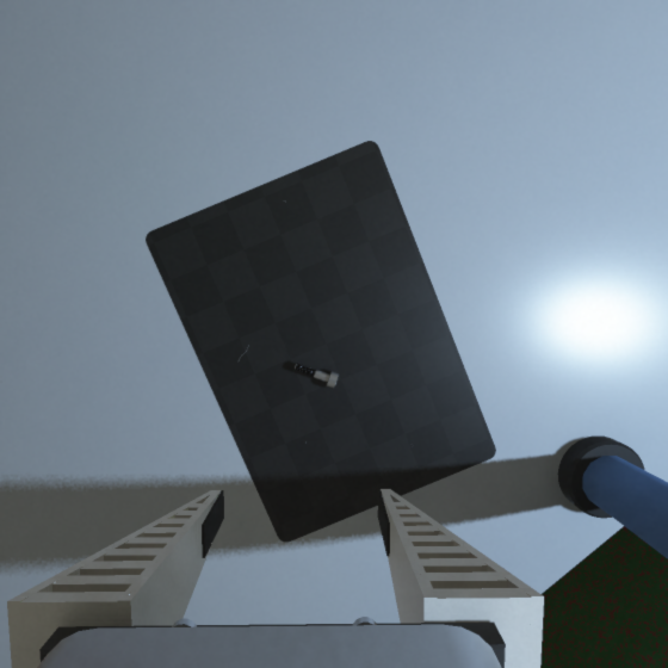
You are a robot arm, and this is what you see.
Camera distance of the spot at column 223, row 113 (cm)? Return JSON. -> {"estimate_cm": 40.2}
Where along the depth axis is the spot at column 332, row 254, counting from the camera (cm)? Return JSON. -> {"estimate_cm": 41.6}
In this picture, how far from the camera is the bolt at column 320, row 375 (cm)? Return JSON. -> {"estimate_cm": 41.1}
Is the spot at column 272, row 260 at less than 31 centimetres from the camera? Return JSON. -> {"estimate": false}
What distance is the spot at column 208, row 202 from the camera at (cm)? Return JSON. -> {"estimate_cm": 40.8}
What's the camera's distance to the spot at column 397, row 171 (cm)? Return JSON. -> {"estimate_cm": 41.1}
